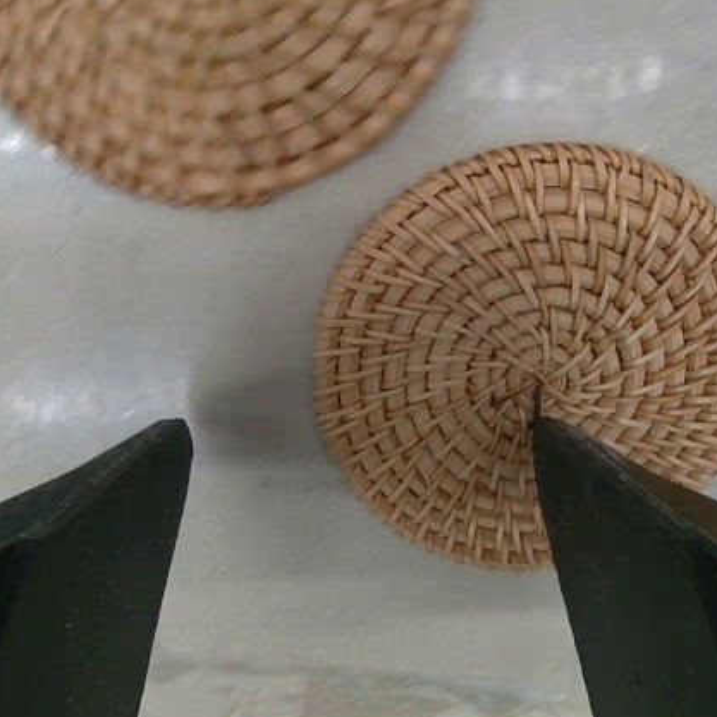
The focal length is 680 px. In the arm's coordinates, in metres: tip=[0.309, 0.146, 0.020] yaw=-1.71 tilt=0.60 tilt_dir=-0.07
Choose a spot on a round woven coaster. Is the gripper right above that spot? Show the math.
Round woven coaster: pixel (573, 274)
Where the gripper would land: (362, 429)
Gap right in the picture ~ 0.044 m
Gap up in the picture ~ 0.035 m
Picture right, in the arm's axes = (cos(yaw), sin(yaw)) = (cos(-1.71), sin(-1.71)) = (-0.139, -0.990)
Picture up, in the arm's axes = (-sin(yaw), cos(yaw)) = (0.990, -0.139)
Move = gap right * picture right + gap up * picture up = 0.044 * (-0.139, -0.990) + 0.035 * (0.990, -0.139) = (0.029, -0.048) m
Goal = tip + move = (0.309, 0.146) + (0.029, -0.048) = (0.338, 0.098) m
Length of the move = sqrt(0.029**2 + (-0.048)**2) = 0.056 m
Lined up (within 0.02 m)? 0.056 >= 0.02, so no
